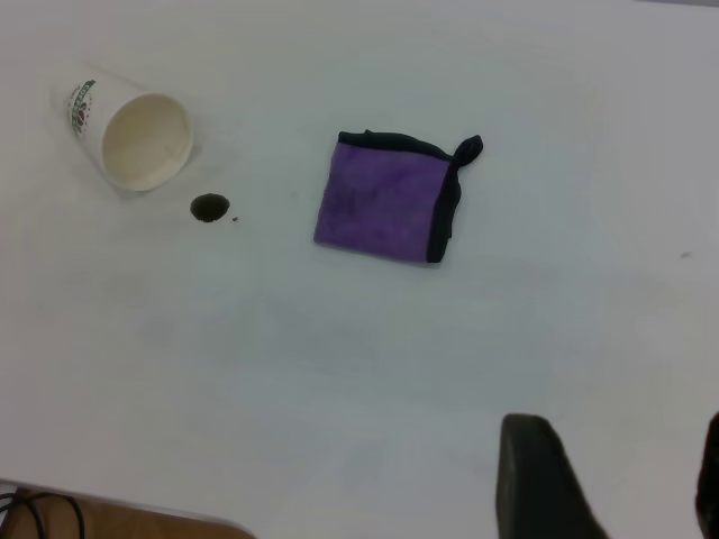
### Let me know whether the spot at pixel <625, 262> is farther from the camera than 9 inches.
yes

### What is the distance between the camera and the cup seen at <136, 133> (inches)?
About 24.0 inches from the camera.

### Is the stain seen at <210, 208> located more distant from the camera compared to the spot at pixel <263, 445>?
yes

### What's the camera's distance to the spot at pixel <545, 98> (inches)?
About 25.5 inches from the camera.

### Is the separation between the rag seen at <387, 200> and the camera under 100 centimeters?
yes

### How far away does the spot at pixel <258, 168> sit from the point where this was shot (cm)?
It's 61.9 centimeters away.

